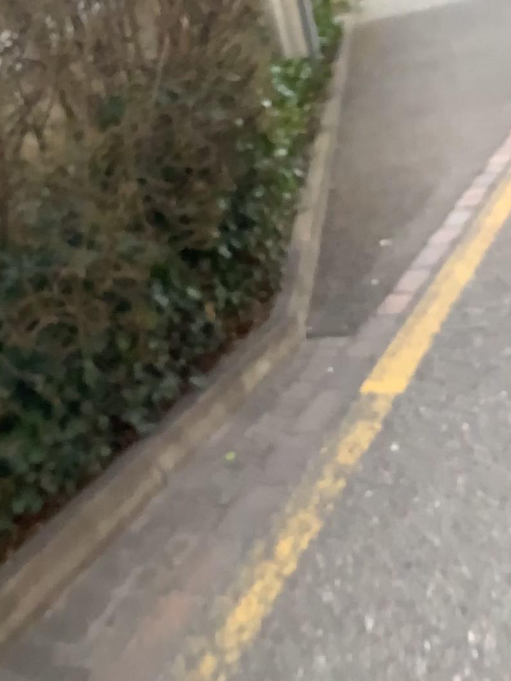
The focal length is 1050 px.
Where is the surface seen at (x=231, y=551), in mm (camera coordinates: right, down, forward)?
(-57, 504, 2561)

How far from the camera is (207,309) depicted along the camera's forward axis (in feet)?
10.7

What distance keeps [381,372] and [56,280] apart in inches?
43.4

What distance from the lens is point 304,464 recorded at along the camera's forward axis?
9.35 ft

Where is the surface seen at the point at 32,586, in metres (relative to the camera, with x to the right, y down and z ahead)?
(-0.51, 0.56, 2.46)

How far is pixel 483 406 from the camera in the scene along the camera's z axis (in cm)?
288

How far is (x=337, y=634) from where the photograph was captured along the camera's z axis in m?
2.18

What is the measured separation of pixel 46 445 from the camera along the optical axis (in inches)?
104

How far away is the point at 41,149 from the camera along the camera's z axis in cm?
244

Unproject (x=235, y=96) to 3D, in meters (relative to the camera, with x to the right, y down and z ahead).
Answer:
(-0.06, -0.80, 3.38)

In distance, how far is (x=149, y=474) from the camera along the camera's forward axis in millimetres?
2860

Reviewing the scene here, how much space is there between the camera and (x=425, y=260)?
13.2ft

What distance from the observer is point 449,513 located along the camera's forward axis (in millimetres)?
2462
